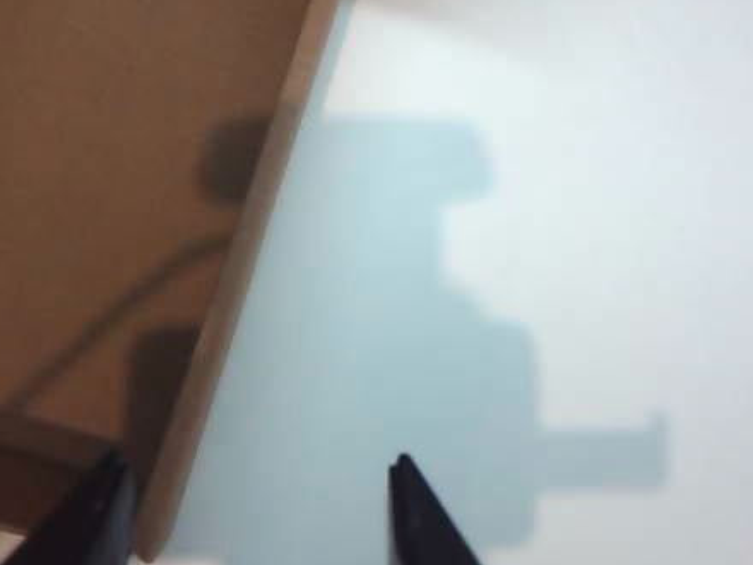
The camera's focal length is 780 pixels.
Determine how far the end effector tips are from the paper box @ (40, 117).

about 17 centimeters

